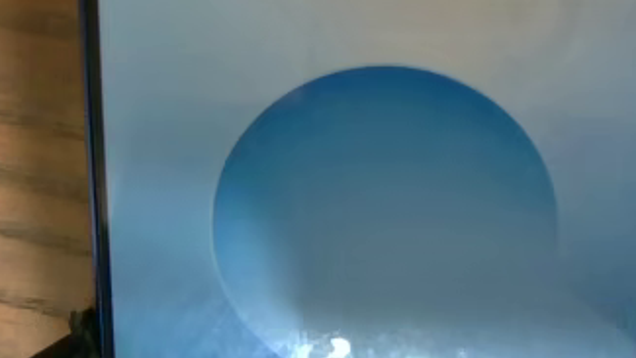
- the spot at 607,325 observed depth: 7.9 centimetres
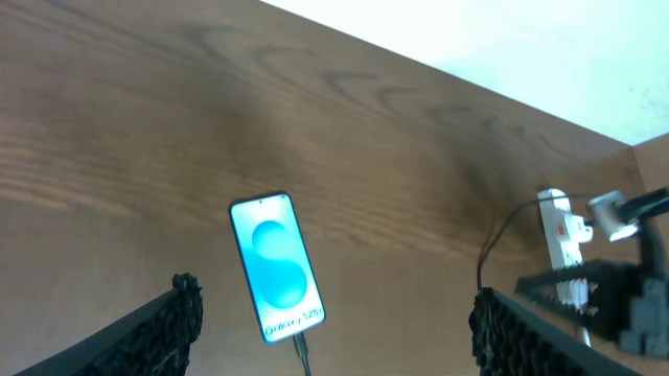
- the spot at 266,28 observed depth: 49.0 centimetres
